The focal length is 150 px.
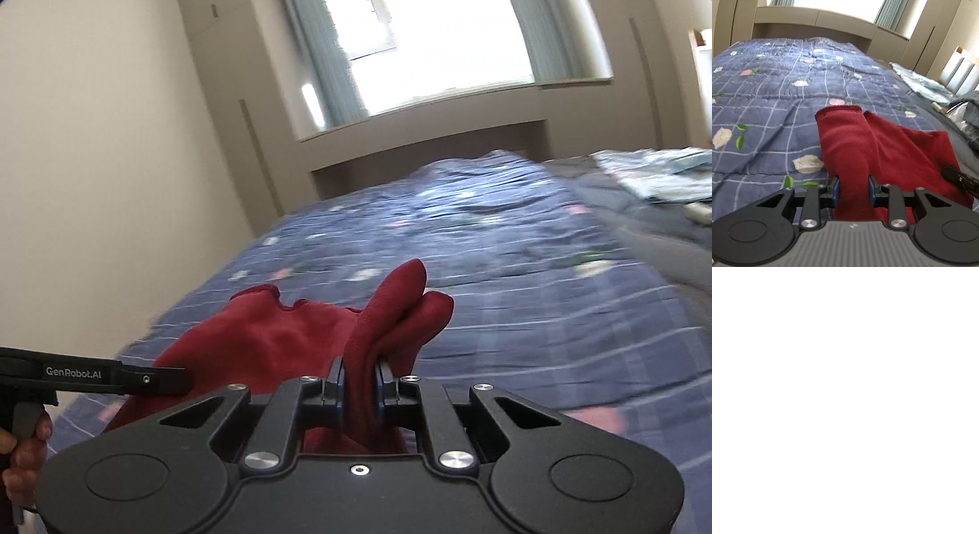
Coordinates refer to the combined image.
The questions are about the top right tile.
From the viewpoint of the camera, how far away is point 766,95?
0.359m

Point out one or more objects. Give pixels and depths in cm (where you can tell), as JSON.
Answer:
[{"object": "hemmed open cuff", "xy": [839, 108]}, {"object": "pale blue folded cloth", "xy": [920, 81], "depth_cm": 102.1}, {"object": "padded headboard", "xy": [975, 76], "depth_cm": 100.5}, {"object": "blue checked quilt", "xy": [766, 115], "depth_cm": 30.0}]

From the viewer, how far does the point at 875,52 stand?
1660 mm

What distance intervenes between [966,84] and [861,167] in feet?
5.332

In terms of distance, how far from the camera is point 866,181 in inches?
5.53

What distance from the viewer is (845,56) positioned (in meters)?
0.817

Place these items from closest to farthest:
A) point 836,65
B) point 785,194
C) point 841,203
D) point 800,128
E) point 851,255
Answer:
point 851,255 < point 785,194 < point 841,203 < point 800,128 < point 836,65

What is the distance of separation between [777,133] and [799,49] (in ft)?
2.395

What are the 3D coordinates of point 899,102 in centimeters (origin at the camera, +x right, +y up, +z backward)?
(19.2, 11.1, -51.4)

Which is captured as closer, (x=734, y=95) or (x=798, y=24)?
(x=734, y=95)

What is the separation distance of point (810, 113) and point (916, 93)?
0.703 metres

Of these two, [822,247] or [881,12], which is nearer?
[822,247]

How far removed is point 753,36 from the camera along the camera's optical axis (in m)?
1.215

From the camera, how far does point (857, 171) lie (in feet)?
0.486

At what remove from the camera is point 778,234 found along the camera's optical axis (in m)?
0.048

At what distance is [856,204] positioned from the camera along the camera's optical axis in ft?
0.422

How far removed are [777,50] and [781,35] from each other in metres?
1.093

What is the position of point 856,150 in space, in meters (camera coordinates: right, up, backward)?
(0.012, -0.019, -0.169)
